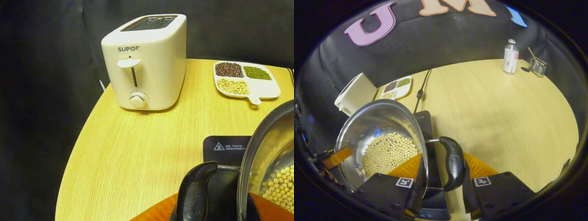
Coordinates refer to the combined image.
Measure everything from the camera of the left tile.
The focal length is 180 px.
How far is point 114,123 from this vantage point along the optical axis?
338 millimetres

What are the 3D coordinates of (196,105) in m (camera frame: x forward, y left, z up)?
(0.332, -0.096, 0.012)

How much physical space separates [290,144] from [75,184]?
0.328m

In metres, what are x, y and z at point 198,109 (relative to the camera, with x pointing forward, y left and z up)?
(0.322, -0.097, 0.003)

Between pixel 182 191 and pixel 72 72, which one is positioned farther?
pixel 72 72

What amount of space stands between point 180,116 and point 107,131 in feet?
0.468

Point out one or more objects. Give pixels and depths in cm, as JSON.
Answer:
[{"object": "black induction cooktop", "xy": [224, 146], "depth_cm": 19.9}, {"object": "white toaster", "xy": [145, 61], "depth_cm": 25.9}]

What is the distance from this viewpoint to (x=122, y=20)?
1.514 feet

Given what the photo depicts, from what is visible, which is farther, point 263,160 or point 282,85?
point 282,85

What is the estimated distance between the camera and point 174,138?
0.284m

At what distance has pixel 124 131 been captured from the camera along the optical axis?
31.8 centimetres

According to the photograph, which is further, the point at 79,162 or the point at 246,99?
the point at 246,99

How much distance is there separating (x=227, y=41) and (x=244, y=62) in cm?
9.8

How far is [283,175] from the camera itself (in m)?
0.140

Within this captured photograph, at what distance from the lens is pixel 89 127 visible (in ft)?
1.130

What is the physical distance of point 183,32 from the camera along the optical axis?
0.325 meters

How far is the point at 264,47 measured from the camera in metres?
0.385

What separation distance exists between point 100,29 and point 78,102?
0.316 meters
